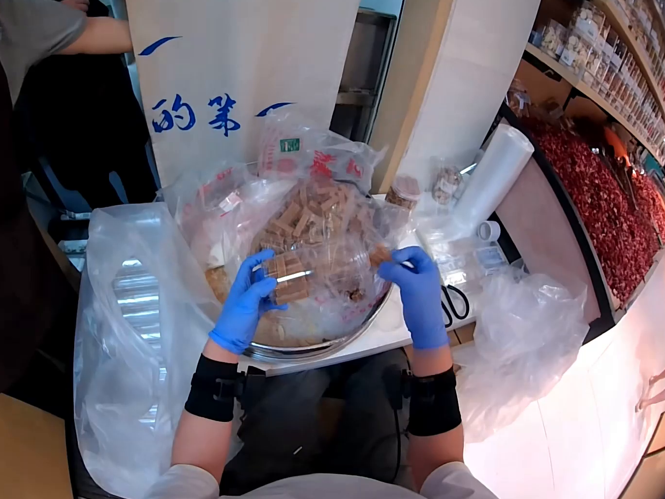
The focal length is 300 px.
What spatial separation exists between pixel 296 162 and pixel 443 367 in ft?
1.751

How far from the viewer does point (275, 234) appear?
0.564 m

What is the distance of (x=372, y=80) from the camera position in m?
0.737

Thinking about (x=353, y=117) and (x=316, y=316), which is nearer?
(x=316, y=316)

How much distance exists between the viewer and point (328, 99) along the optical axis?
70.2 centimetres

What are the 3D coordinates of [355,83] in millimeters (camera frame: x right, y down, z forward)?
(83, -491, 787)

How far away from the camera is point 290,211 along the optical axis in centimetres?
58.2

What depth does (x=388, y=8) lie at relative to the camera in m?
0.570

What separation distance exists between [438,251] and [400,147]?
0.907ft

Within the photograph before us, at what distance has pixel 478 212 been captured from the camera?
76.8cm

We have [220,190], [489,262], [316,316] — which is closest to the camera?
[316,316]

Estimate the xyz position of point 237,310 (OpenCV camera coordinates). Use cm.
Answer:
(-13.2, 8.7, 40.0)

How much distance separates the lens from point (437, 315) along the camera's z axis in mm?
380

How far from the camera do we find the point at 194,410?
35.4cm

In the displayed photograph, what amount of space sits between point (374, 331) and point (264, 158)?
44.4 centimetres

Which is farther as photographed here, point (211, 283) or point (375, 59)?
point (375, 59)

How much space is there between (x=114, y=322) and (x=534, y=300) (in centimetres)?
74.7

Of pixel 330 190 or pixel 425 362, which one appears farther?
pixel 330 190

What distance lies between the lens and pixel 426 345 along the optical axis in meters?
0.374

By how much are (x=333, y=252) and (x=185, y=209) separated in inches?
12.32

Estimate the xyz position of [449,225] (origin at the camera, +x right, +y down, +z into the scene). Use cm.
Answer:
(33.7, -6.7, 80.4)

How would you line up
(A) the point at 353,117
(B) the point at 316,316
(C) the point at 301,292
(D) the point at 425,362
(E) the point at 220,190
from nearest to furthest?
(D) the point at 425,362, (C) the point at 301,292, (B) the point at 316,316, (E) the point at 220,190, (A) the point at 353,117

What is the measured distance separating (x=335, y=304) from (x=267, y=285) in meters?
0.198
